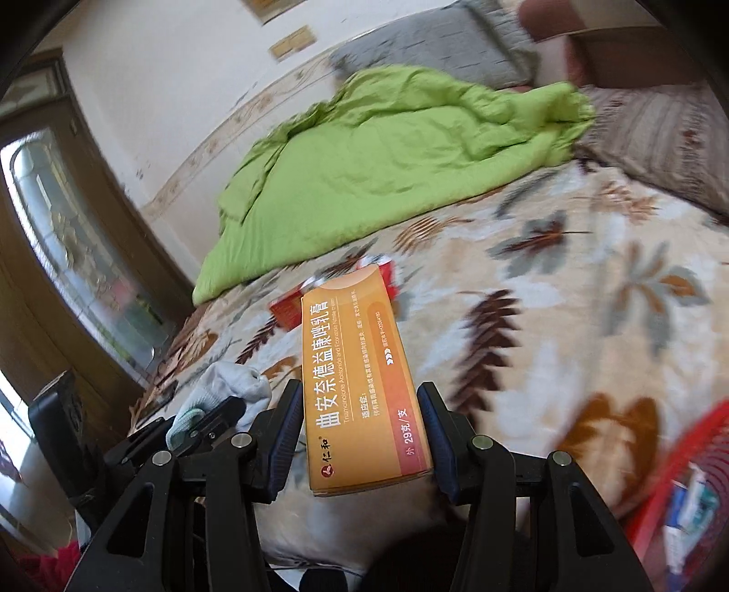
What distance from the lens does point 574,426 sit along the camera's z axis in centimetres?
13.7

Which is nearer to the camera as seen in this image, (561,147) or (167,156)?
(561,147)

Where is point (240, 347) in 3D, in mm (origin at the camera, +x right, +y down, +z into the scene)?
(-214, 59, 468)

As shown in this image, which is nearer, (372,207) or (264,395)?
(264,395)

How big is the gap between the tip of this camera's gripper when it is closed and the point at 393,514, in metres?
0.120

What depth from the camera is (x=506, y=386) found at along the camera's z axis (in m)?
0.189

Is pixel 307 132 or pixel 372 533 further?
pixel 307 132

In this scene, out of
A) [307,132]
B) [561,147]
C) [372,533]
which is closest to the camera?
[372,533]

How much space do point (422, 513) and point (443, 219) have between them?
472mm

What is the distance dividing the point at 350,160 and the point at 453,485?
0.736 m

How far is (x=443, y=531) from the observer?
0.144m

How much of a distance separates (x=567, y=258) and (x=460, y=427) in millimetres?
284

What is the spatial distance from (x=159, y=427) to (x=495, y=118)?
775 mm

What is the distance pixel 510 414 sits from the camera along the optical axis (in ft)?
0.564

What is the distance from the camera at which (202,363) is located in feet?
1.749

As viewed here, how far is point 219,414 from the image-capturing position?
16.7 centimetres

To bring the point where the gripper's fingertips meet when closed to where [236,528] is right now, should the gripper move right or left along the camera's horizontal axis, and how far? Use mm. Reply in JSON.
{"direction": "left", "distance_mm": 28}

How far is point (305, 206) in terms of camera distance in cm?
66.9

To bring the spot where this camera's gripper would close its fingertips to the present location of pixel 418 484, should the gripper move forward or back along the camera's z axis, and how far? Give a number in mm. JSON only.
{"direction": "forward", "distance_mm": 46}

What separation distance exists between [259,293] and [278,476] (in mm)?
644

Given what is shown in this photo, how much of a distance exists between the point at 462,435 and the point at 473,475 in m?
0.016

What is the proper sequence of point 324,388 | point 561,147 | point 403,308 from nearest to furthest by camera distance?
point 324,388, point 403,308, point 561,147

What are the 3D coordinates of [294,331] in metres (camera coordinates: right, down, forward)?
(-0.104, 0.027, 0.440)

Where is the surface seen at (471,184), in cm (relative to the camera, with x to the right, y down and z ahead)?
(22.9, -26.5, 49.4)

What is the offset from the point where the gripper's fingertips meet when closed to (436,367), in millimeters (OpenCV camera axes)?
(68, 11, 112)

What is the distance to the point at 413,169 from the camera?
1.937 feet

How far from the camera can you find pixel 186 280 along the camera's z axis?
120.7 centimetres
